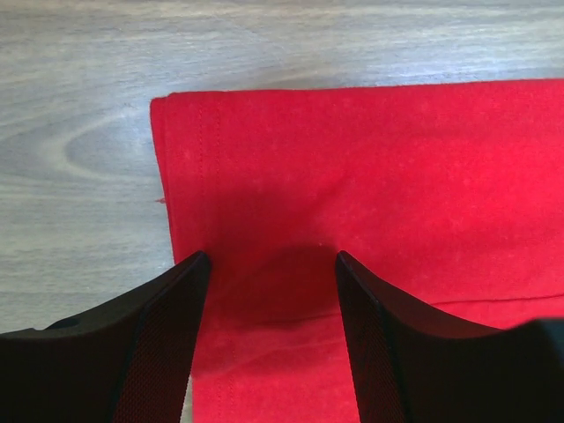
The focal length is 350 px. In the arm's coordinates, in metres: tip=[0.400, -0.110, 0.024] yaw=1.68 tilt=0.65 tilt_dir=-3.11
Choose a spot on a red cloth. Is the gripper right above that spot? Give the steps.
Red cloth: at (432, 181)
Spot straight below the gripper: (269, 258)
Offset right in the picture ~ 0.068 m
Offset up in the picture ~ 0.034 m
Picture right, in the arm's axes = (cos(yaw), sin(yaw)) = (cos(1.68), sin(1.68)) = (-0.109, 0.994)
Picture up, in the arm's axes = (-sin(yaw), cos(yaw)) = (-0.994, -0.109)
Move = offset right * picture right + offset up * picture up = 0.068 * (-0.109, 0.994) + 0.034 * (-0.994, -0.109) = (-0.041, 0.064) m
Goal = tip + move = (0.400, -0.110) + (-0.041, 0.064) = (0.359, -0.046) m
Length of the move = sqrt((-0.041)**2 + 0.064**2) = 0.076 m
Lined up (within 0.02 m)? 0.076 >= 0.02, so no
